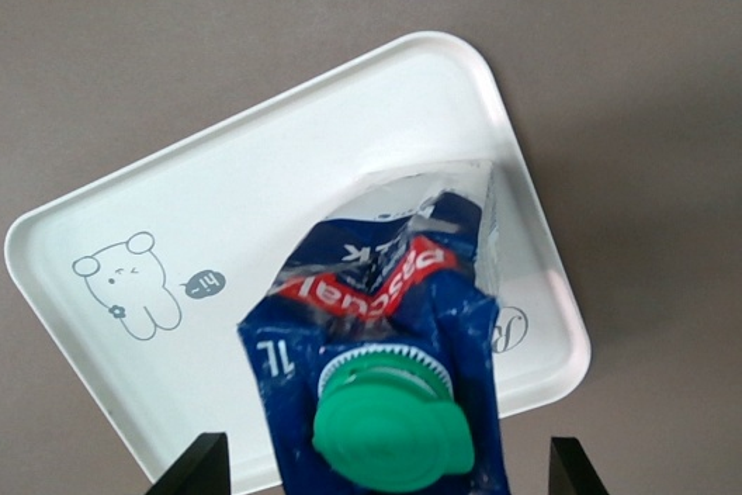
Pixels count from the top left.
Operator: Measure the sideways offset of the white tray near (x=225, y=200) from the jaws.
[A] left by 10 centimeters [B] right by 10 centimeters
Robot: [A]
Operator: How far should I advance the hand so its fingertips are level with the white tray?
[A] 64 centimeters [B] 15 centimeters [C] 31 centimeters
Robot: [B]
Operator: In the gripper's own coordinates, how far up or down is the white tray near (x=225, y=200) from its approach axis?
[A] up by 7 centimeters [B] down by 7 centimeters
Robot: [A]
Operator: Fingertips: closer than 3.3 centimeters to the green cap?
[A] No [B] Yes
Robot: [A]
